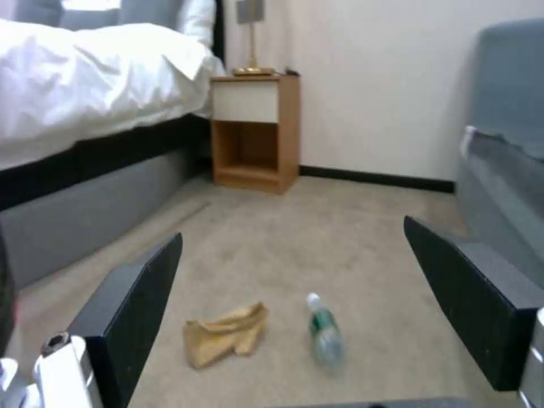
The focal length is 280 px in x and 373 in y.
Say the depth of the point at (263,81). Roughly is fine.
The depth is 130 cm.

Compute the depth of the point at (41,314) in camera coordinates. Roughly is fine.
The point at (41,314) sits about 71 cm away.

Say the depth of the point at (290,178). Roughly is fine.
153 cm, roughly.

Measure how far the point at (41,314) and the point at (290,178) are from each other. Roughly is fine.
~112 cm

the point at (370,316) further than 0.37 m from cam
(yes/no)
Yes.

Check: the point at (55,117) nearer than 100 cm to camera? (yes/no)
Yes.

